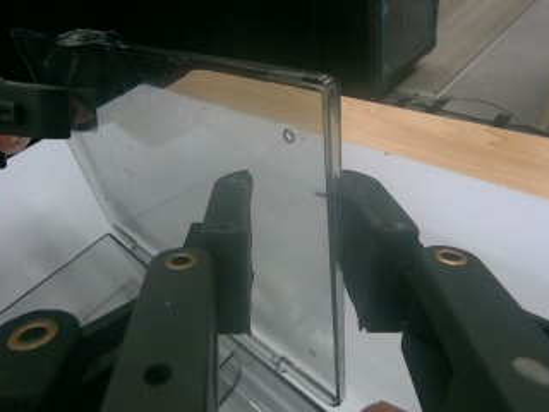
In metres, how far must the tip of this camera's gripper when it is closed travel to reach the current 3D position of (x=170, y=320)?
0.063

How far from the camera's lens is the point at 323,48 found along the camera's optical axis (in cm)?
148.6

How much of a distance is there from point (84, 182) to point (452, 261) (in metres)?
0.390

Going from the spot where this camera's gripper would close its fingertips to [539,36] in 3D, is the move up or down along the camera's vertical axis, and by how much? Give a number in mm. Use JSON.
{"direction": "up", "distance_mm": 820}

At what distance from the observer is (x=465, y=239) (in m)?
0.239

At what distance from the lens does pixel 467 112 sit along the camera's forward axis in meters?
1.471

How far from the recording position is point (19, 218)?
35.7cm

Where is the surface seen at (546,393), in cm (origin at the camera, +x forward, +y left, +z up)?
(4.4, -3.2, -2.2)

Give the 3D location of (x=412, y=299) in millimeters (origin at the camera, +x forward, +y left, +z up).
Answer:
(76, -28, -19)

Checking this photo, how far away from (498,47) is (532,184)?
1.919 metres

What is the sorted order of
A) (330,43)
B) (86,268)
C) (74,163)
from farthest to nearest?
(330,43) → (74,163) → (86,268)

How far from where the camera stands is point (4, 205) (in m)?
0.381

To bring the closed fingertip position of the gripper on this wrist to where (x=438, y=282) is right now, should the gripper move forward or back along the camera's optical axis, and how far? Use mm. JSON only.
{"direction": "back", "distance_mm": 48}

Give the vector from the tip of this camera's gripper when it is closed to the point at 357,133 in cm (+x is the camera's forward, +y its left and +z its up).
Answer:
(27.5, -7.9, 8.2)

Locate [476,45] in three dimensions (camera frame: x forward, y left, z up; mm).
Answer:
(1879, -1011, 806)

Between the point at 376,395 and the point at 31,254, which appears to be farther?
the point at 31,254

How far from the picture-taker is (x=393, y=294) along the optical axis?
0.079 meters

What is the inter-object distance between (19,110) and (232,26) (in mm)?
1059

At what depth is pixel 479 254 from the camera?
0.754 feet

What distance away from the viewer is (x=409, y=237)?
0.246 ft

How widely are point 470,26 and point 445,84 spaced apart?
0.688m

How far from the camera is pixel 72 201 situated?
1.190ft

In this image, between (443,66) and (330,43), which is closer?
(330,43)

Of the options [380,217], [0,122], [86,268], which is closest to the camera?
[380,217]

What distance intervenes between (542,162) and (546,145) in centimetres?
2.5

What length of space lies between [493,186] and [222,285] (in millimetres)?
256

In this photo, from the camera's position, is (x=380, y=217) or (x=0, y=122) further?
(x=0, y=122)
